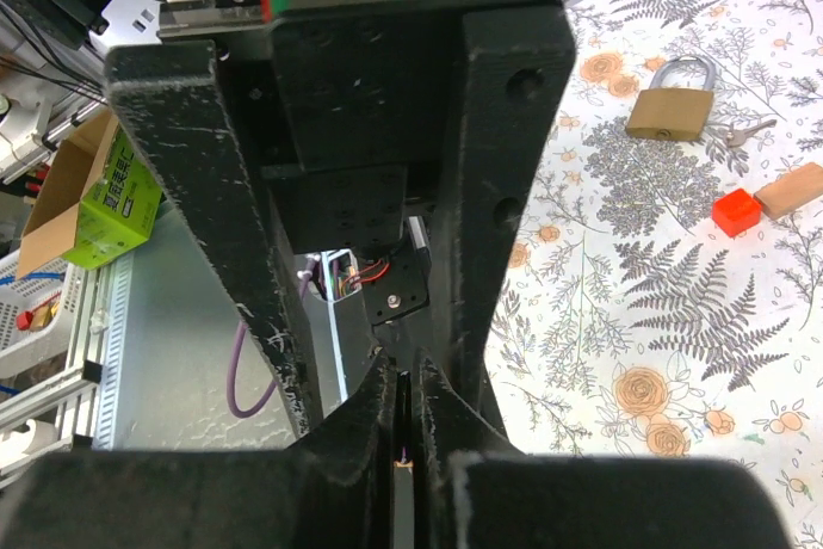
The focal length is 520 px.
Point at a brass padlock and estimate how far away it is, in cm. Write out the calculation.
Position in the image: (672, 110)
Edges: (648, 88), (708, 114)
Apparent span = sqrt((708 - 648)^2 + (114 - 88)^2) = 65 px
Physical span: about 6.3 cm
Distance from the camera = focal length * physical span / apparent span = 520 * 6.3 / 65 = 50.4 cm
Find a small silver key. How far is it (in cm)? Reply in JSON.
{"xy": [738, 136], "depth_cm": 46.3}
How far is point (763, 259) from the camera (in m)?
0.410
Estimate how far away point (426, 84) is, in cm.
11.8
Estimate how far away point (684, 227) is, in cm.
45.0
